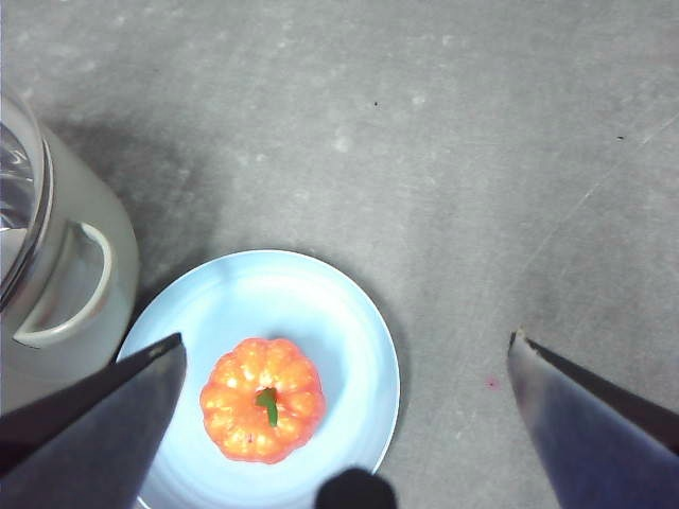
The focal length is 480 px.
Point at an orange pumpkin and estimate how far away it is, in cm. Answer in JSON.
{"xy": [262, 402], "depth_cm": 29.0}
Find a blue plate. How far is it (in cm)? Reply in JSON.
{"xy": [267, 294], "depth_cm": 37.6}
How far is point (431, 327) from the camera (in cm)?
36.8
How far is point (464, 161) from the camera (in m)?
0.43
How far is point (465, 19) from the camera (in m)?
0.50
